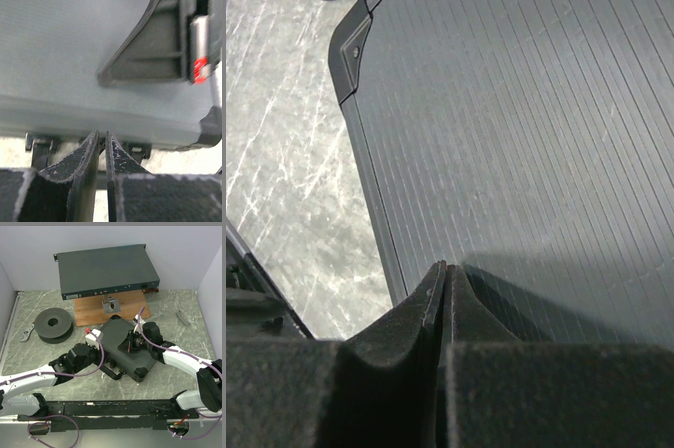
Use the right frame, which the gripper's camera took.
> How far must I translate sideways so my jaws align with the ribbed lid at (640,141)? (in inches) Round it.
Right by 2 inches
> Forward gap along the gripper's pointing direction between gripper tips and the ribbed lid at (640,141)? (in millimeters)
5 millimeters
